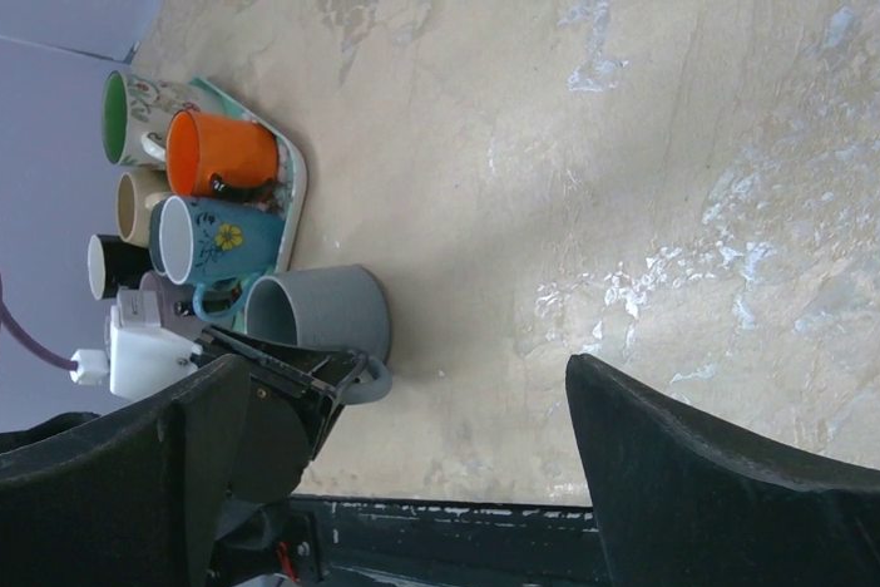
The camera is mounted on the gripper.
- If you stood in front of the camera facing into its lens, which hand would be on the side of the orange mug: right or left?
= right
- Which direction, right or left, do you sweep the orange mug to get it farther from the gripper, as the camera sees it?
= left
- If the yellow flower @ (231, 235) were removed, would the number of items to the left of the gripper, from the camera's view, go down?
= yes
